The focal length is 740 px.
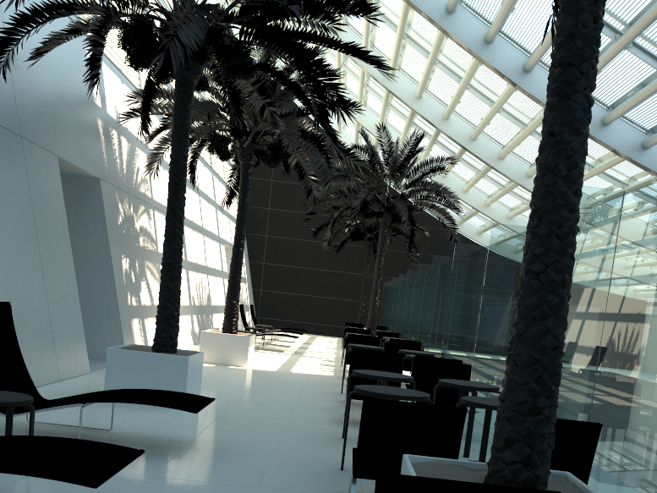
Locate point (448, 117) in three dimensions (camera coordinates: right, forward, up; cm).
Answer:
(335, 2154, 350)

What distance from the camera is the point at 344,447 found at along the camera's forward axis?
6411 millimetres

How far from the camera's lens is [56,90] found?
1211cm

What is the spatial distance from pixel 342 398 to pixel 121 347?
3.74 meters

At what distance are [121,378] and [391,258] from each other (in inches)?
1019

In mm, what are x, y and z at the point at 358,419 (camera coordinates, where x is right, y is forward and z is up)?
(390, 9586, -2269)

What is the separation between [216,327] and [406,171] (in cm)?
756

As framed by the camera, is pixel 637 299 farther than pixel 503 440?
Yes

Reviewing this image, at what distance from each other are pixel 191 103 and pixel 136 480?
5677 millimetres

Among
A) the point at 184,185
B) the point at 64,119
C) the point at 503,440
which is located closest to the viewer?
the point at 503,440

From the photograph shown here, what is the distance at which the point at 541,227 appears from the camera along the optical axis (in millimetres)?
3802

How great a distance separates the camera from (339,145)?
36.7 feet

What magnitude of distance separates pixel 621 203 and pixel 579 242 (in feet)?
1.48

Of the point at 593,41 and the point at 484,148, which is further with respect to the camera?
the point at 484,148

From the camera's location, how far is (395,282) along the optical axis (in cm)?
2594

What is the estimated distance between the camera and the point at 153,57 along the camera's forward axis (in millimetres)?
9426

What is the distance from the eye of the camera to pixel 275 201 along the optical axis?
3452 cm

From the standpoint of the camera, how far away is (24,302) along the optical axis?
9.51 metres

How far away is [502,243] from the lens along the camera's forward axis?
8956 millimetres

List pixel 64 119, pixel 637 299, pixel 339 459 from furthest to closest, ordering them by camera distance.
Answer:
1. pixel 64 119
2. pixel 339 459
3. pixel 637 299

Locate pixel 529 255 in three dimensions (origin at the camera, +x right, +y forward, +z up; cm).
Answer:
(103, 381, -5)

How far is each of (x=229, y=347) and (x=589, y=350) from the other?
995 centimetres

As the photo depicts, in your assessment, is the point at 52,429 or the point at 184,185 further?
the point at 184,185
